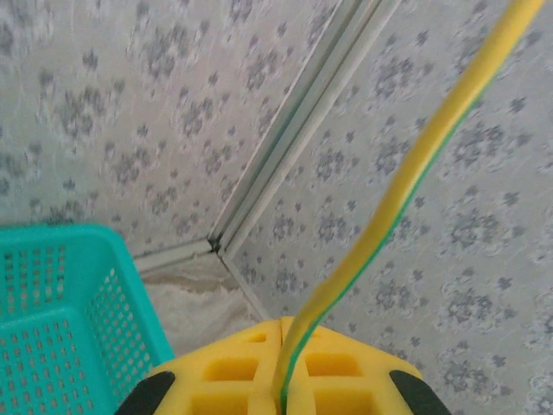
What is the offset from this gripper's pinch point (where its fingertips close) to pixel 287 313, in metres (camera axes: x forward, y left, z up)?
(0.453, -0.015, -0.136)

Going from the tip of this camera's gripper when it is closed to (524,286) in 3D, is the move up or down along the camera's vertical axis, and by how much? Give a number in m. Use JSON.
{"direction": "down", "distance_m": 0.042}

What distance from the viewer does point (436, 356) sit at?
1.293 ft

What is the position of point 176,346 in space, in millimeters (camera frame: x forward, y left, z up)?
(412, 124, -170)

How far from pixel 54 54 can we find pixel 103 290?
227mm

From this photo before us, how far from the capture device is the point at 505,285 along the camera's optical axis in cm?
33.7

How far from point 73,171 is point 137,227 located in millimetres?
140

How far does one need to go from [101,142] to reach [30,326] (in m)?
0.210

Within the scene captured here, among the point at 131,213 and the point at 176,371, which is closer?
the point at 176,371

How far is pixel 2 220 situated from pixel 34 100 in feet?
0.424

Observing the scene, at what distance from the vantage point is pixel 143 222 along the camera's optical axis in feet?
1.449

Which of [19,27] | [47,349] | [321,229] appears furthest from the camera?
[321,229]

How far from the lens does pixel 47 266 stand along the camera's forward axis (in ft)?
1.104

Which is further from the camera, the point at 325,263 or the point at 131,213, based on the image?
the point at 325,263

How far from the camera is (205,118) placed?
37.1 centimetres

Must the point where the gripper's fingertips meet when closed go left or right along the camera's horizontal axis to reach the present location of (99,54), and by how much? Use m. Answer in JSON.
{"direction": "left", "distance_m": 0.135}

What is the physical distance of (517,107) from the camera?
30.7cm

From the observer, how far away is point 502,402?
0.355m

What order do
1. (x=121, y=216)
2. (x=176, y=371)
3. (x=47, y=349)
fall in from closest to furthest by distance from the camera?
(x=176, y=371), (x=47, y=349), (x=121, y=216)

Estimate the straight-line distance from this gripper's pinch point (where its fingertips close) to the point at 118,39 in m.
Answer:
0.257

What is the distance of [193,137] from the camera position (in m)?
0.383

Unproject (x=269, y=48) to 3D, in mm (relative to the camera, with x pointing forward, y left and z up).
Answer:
(352, 9, 167)

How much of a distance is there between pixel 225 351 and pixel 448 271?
14.21 inches

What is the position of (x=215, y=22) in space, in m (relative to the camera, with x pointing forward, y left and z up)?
(0.292, 0.054, 0.161)

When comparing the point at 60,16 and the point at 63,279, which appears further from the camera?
the point at 63,279

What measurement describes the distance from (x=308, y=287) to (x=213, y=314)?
14.4cm

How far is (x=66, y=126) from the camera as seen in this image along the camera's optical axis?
27.8 cm
